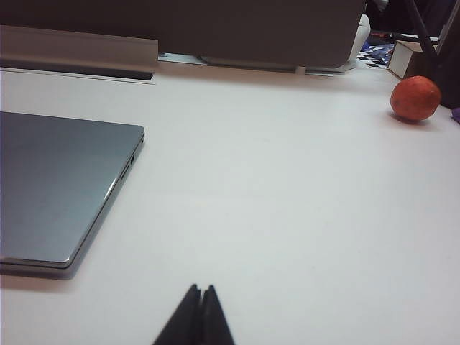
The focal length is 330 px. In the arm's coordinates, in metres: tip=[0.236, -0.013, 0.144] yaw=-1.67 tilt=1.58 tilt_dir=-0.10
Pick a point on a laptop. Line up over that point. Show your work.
Laptop: pixel (65, 167)
Spot straight below the gripper: below the picture
Error right in the picture ≈ -0.156 m
Error up in the picture ≈ 0.222 m
Picture right, in the arm's axes = (cos(yaw), sin(yaw)) = (cos(-1.67), sin(-1.67)) = (-0.099, -0.995)
Picture up, in the arm's axes = (-sin(yaw), cos(yaw)) = (0.995, -0.099)
Move = error right × picture right + error up × picture up = -0.156 × (-0.099, -0.995) + 0.222 × (0.995, -0.099) = (0.236, 0.133) m
Goal = tip + move = (0.236, -0.013) + (0.236, 0.133) = (0.472, 0.120) m
Distance to move = √(0.236² + 0.133²) = 0.271 m
Lined up before the move (within 0.02 m)? 0.271 ≥ 0.02, so no
